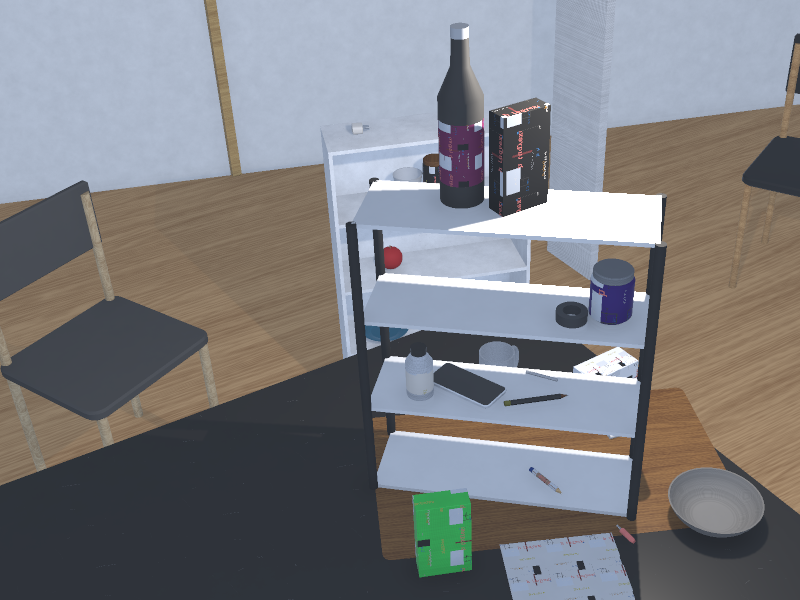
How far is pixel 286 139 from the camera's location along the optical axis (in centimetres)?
474.3

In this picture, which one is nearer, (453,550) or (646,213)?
(646,213)

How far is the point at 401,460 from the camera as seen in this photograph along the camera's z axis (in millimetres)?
2045

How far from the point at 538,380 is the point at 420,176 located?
1.157 m

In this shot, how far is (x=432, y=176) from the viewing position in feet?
9.575

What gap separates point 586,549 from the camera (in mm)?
1833

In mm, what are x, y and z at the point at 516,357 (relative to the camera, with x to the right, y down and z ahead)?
(259, 128, 2234)

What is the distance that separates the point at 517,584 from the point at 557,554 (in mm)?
103

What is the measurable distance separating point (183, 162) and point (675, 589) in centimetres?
351.0

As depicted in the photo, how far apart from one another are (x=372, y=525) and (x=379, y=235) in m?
0.551

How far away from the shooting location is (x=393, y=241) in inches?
124.24

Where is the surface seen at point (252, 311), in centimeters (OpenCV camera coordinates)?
(-55.7, 4.3, 379.5)

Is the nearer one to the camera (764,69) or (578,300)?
(578,300)

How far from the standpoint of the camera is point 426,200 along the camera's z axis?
5.662 ft

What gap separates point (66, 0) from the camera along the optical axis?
4.226 meters

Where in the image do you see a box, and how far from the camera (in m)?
(442,532), 1.743 m

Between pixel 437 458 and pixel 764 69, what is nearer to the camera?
pixel 437 458

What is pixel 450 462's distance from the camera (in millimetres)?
2033
